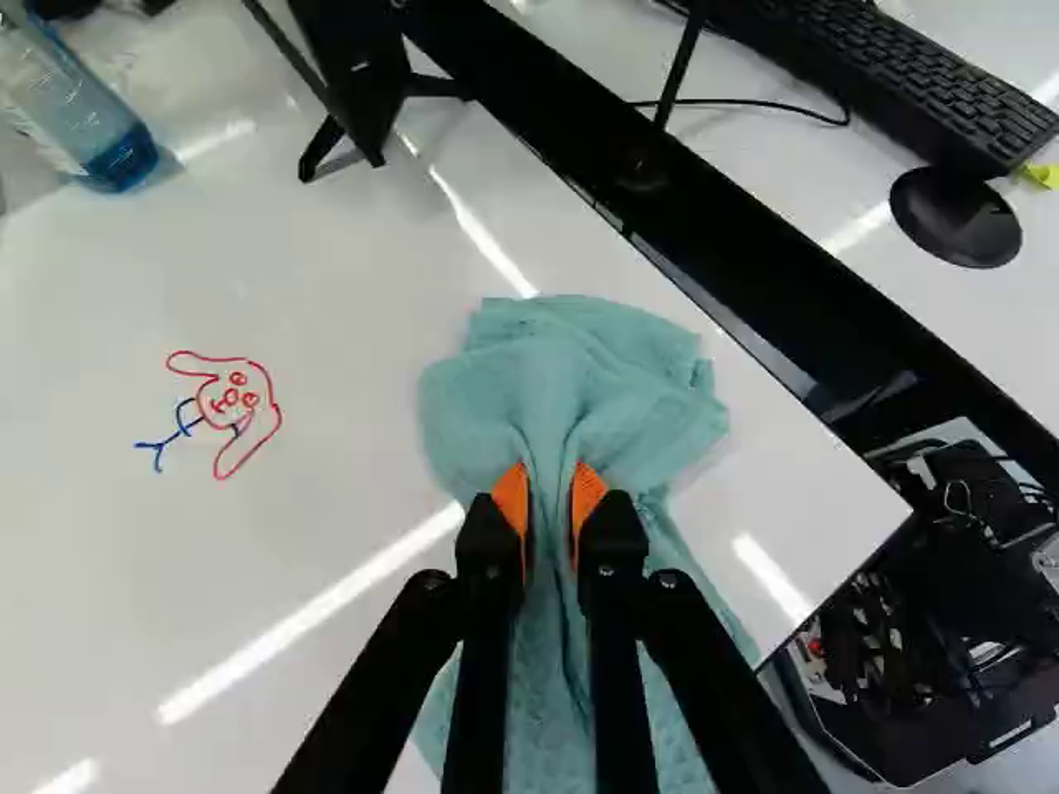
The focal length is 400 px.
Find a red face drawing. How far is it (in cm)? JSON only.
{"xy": [234, 397], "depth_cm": 24.0}
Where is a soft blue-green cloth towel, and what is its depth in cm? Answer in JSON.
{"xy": [560, 381], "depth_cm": 19.3}
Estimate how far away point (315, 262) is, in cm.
27.3
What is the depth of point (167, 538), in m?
0.211
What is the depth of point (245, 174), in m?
0.306
